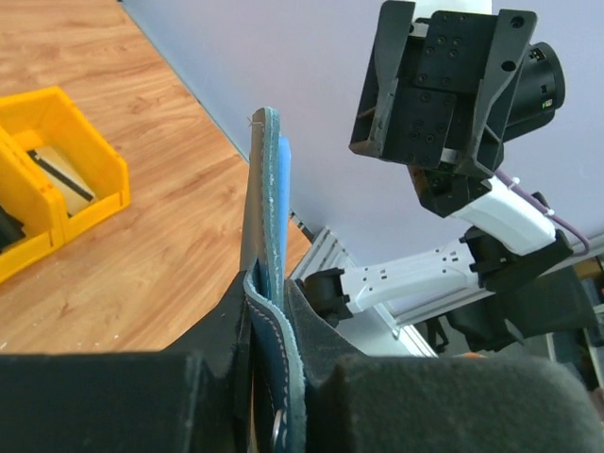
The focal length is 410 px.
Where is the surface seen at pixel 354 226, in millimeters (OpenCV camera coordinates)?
(120, -1, 959)

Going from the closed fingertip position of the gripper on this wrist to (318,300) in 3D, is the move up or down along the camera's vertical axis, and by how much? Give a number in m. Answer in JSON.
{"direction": "down", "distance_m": 0.096}

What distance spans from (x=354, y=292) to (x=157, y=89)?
1.792ft

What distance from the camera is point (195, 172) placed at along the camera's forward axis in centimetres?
75.5

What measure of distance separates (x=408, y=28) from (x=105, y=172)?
0.447 m

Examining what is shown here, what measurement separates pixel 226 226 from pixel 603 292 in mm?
5769

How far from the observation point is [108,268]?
0.537 meters

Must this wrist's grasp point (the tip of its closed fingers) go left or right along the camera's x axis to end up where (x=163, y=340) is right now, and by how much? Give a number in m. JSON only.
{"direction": "left", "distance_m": 0.180}

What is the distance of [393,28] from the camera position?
10.33 inches

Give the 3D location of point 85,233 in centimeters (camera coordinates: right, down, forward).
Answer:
(-29.8, 1.0, 53.8)

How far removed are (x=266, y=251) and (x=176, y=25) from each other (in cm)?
95.4

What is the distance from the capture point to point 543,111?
339 mm

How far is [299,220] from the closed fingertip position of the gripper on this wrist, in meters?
0.854

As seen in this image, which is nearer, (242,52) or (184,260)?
(184,260)

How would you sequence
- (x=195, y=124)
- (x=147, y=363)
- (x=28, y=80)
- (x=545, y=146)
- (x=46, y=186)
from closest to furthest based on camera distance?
(x=147, y=363) < (x=46, y=186) < (x=28, y=80) < (x=545, y=146) < (x=195, y=124)

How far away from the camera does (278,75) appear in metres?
0.862

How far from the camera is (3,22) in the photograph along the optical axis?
0.598 metres

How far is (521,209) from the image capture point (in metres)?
0.476

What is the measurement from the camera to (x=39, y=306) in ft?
1.486

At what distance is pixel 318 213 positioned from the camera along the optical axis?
3.207 feet

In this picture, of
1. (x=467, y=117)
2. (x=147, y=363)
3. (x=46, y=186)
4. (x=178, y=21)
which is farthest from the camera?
(x=178, y=21)

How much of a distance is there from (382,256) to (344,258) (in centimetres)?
8.8

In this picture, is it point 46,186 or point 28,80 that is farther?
point 28,80

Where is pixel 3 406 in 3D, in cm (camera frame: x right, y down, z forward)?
(-2.3, 1.4, 2.9)

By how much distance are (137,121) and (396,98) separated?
56.5cm

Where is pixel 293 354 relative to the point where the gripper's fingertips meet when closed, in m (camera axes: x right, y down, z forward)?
(0.010, 0.003, -0.075)
